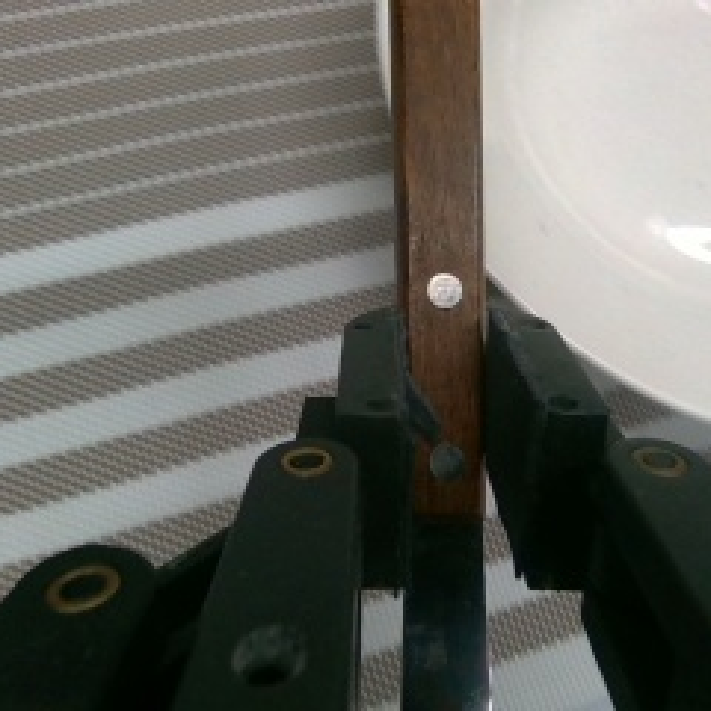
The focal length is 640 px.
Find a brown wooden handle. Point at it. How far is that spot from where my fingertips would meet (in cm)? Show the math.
Where the fingertips would meet: pixel (437, 392), depth: about 11.2 cm
Brown wooden handle: pixel (445, 368), depth: about 9.5 cm
Ahead = object depth - fingertip depth = 9.5 - 11.2 = -1.7 cm
Right of the fingertips: about 0.0 cm
Down from the fingertips: about -0.5 cm
Distance = sqrt(ahead^2 + right^2 + down^2) = sqrt((-1.7)^2 + 0.0^2 + (-0.5)^2) = 1.8 cm
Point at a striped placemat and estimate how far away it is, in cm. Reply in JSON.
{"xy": [122, 158], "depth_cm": 18.3}
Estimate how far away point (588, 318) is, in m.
0.150
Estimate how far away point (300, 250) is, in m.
0.180
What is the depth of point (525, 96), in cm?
19.0
